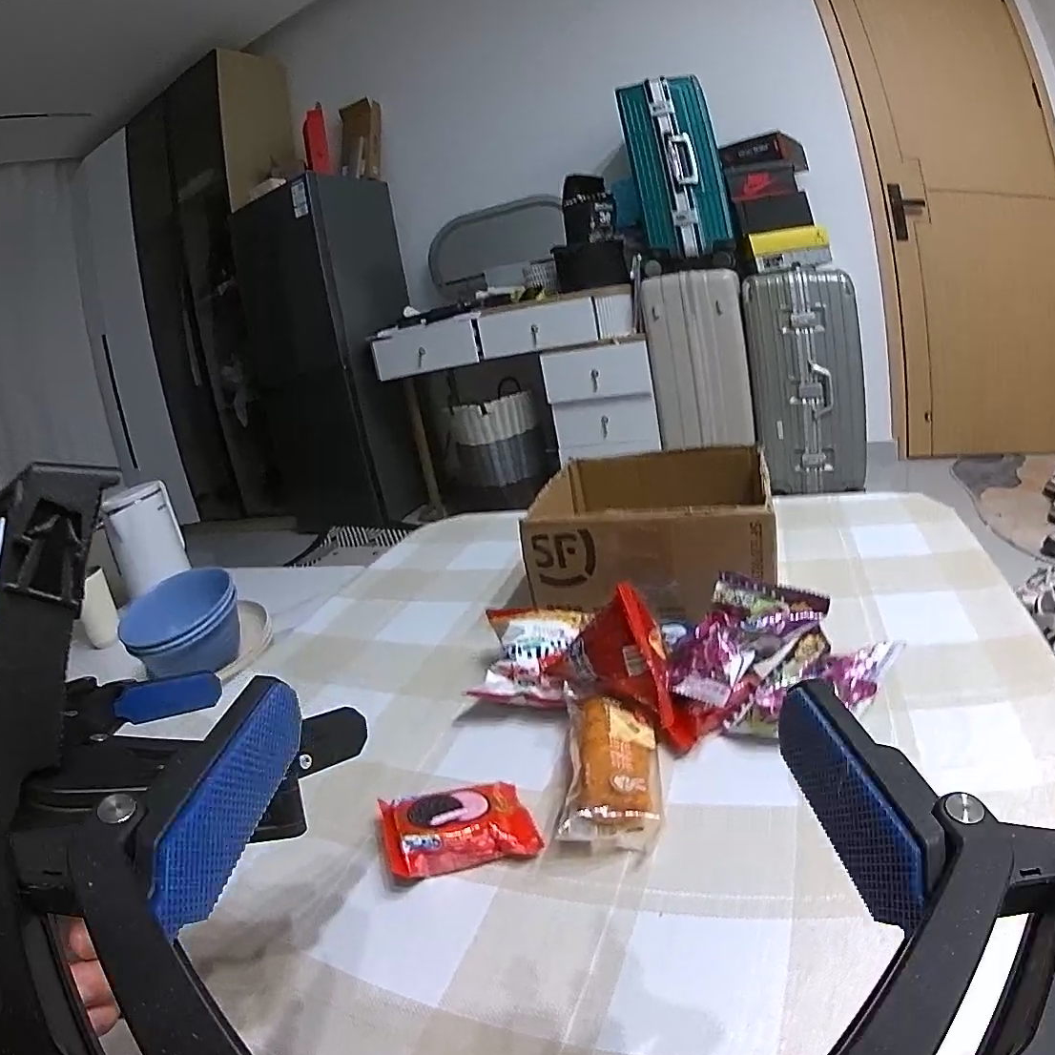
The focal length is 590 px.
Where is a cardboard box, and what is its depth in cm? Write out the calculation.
Location: (663, 521)
Edges: (523, 551), (774, 527)
Span in the image = √((774 - 523)² + (551 - 527)²) = 252 px
Actual span ≈ 21.8 cm
Depth = focal length × actual span / span in the image = 590 × 21.8 / 252 = 51.0 cm
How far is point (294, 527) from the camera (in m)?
2.577
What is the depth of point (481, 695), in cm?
43.1
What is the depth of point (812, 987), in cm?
18.5
